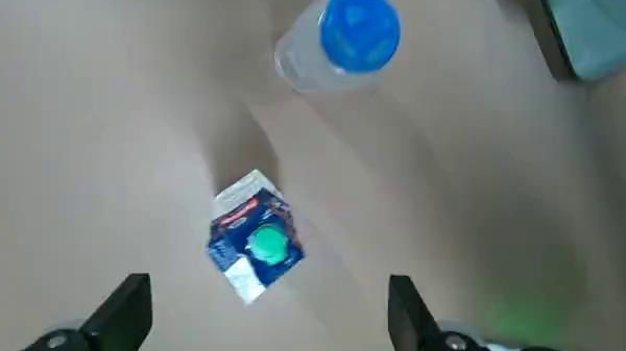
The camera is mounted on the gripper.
The milk seen at column 256, row 237 lies roughly 8.6 inches from the fingertips.
